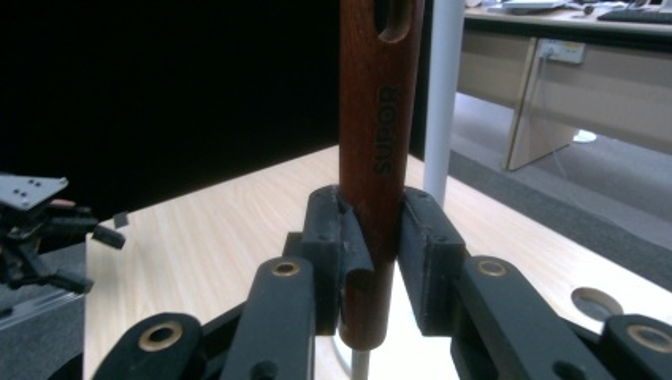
[INFO] distance from the reddish-brown handle @ (379, 143) to the surface at (628, 205): 2136 millimetres
[INFO] nearest pick (the surface at (129, 173), the surface at (565, 203)): The surface at (129, 173)
[INFO] depth of the surface at (628, 205): 1674 millimetres
